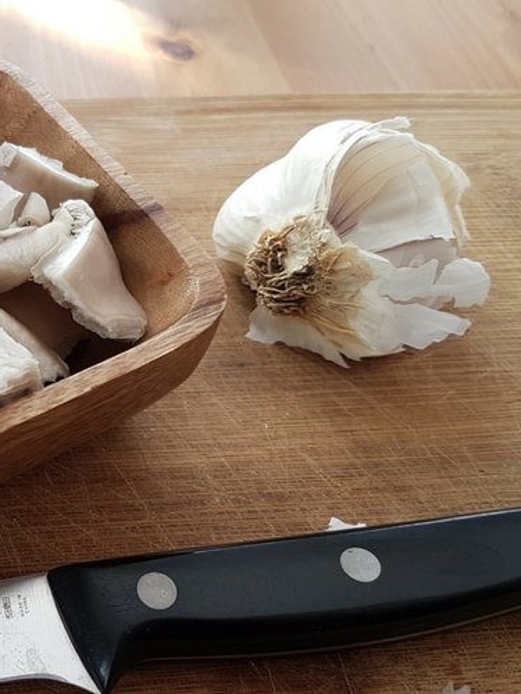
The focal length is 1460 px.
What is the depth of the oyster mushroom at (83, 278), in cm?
26.0
